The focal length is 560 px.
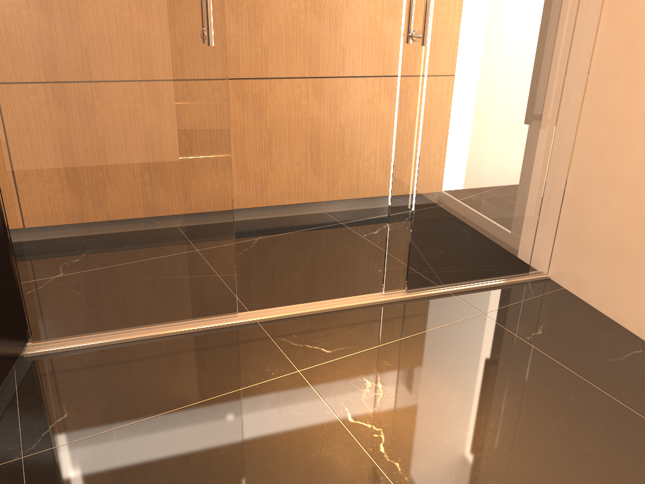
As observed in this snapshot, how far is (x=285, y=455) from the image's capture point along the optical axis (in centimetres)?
184

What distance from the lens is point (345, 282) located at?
2.99 metres

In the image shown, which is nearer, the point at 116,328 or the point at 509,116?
the point at 116,328

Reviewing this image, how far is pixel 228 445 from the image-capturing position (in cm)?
188

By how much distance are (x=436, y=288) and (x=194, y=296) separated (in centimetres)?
122

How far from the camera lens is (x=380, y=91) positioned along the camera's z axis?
369cm

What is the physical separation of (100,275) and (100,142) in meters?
0.56

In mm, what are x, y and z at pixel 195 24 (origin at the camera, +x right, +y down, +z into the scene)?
(-469, -801, 2063)

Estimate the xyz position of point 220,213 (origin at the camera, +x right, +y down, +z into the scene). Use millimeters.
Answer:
(-435, -119, 2376)

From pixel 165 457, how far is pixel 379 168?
8.45ft

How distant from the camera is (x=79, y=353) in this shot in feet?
7.66

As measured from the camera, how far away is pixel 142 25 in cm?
201

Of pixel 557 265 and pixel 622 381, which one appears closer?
pixel 622 381

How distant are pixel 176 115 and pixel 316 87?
155 cm

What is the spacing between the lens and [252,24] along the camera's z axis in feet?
10.7

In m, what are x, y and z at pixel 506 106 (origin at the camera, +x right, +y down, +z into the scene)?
(0.85, -0.63, 2.59)

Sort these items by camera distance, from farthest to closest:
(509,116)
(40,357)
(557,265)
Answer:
(557,265) > (509,116) > (40,357)

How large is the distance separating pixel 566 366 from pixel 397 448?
2.97 ft

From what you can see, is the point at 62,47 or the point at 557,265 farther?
the point at 557,265

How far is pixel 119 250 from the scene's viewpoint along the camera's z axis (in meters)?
2.30

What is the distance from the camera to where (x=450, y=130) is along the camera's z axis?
8.33 feet

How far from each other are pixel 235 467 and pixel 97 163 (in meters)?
1.23

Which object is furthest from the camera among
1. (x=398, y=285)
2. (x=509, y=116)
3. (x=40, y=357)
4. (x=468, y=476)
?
(x=398, y=285)
